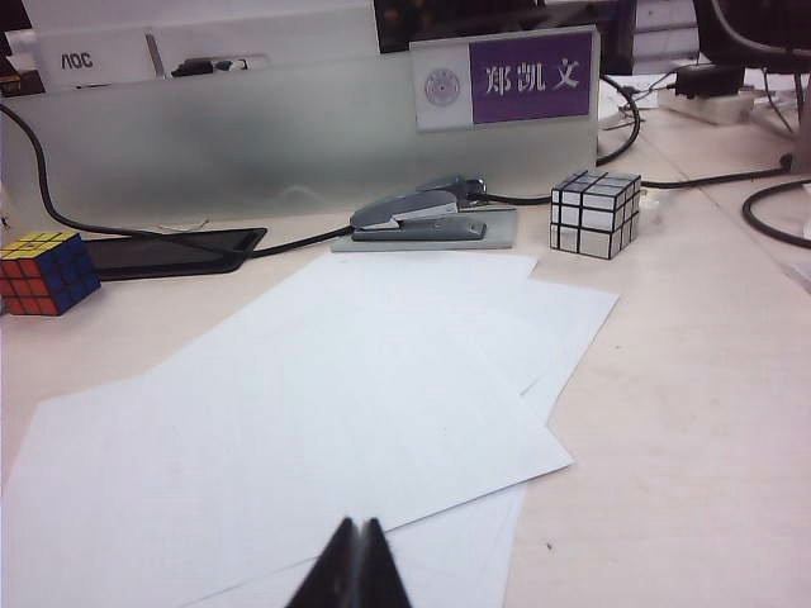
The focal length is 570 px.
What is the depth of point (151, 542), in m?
0.287
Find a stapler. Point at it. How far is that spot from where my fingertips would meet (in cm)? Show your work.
Where the fingertips would meet: at (359, 526), depth ≈ 9.6 cm
Stapler: at (423, 214), depth ≈ 56.6 cm
Ahead = object depth - fingertip depth = 56.6 - 9.6 = 47.0 cm
Right of the fingertips ≈ 2.0 cm
Down from the fingertips ≈ -12.3 cm
Straight-line distance = sqrt(ahead^2 + right^2 + down^2) = sqrt(47.0^2 + 2.0^2 + (-12.3)^2) = 48.6 cm
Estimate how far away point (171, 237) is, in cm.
62.9
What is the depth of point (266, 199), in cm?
69.2
